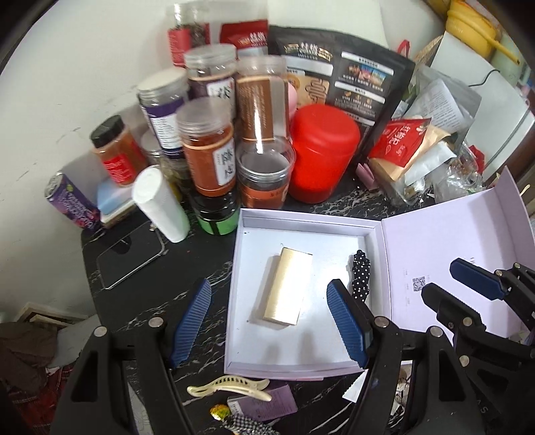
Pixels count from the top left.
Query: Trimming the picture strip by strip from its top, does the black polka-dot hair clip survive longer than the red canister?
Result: Yes.
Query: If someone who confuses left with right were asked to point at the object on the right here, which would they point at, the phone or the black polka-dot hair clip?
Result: The phone.
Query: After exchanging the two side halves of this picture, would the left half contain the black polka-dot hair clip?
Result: Yes.
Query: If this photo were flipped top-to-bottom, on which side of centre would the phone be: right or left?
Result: Left.
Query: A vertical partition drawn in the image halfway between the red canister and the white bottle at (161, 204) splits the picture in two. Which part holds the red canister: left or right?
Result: Right.
